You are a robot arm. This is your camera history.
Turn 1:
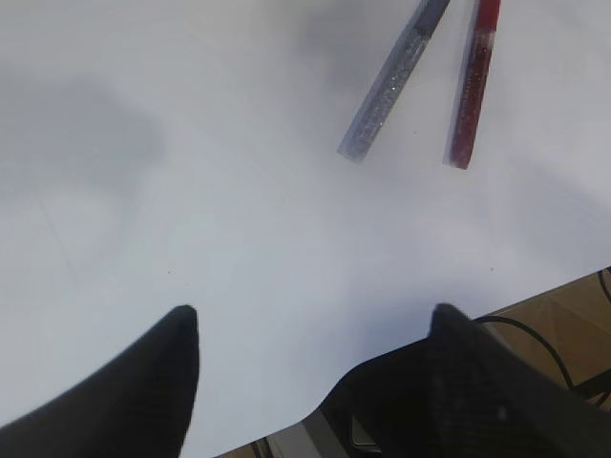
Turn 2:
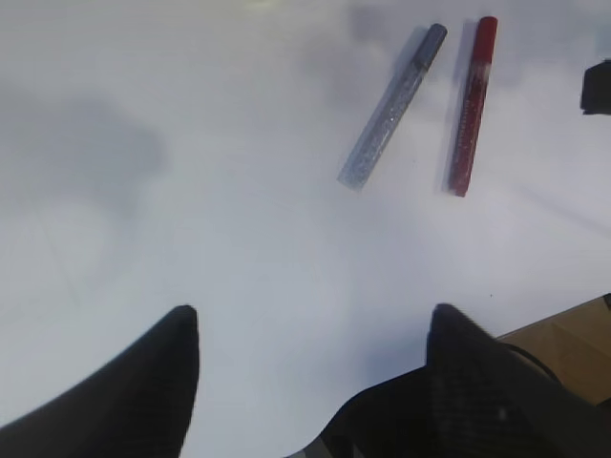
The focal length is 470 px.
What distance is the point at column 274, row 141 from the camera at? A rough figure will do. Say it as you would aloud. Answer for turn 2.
Three hundred nineteen millimetres.
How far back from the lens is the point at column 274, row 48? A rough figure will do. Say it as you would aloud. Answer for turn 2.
Three hundred sixteen millimetres.
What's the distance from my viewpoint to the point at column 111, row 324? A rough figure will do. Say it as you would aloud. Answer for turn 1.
Two hundred ninety-eight millimetres.
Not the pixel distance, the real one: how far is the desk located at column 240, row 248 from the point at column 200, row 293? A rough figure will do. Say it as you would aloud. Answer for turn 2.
Thirty-nine millimetres.
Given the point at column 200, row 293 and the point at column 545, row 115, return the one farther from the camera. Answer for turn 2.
The point at column 545, row 115.
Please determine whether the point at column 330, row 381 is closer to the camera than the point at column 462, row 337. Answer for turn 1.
No.
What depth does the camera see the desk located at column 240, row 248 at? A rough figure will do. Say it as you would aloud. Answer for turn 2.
Three hundred seventeen millimetres.
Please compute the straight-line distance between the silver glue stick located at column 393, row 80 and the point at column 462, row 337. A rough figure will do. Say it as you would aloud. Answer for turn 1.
Two hundred fifty-two millimetres.
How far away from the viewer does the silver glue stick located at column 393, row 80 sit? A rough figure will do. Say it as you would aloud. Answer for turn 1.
Three hundred twenty-one millimetres.
